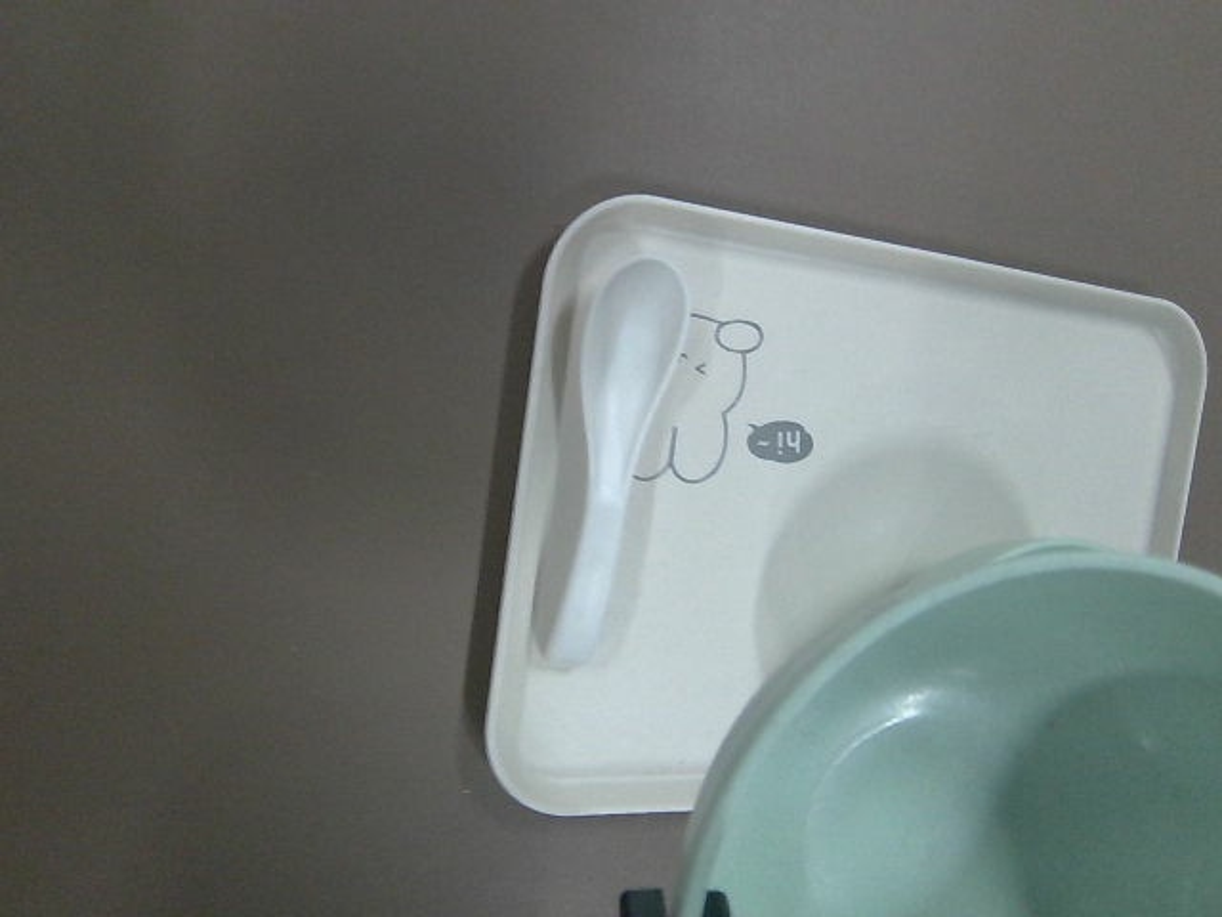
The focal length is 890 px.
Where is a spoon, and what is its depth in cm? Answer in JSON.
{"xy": [634, 333], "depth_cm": 30.3}
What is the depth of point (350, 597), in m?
0.298
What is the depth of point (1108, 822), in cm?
19.3
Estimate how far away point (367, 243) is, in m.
0.288
